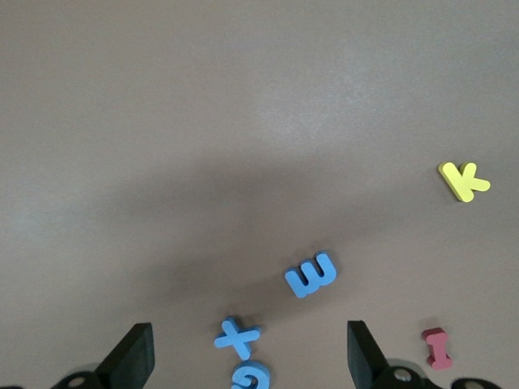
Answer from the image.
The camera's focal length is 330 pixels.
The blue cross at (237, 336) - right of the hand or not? no
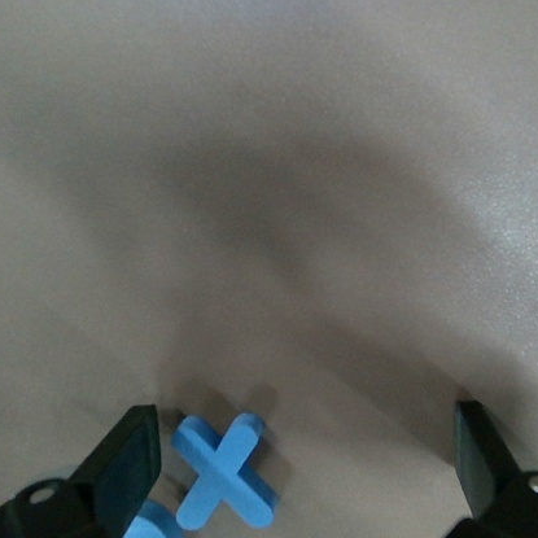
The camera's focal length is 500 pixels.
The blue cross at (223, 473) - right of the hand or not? no
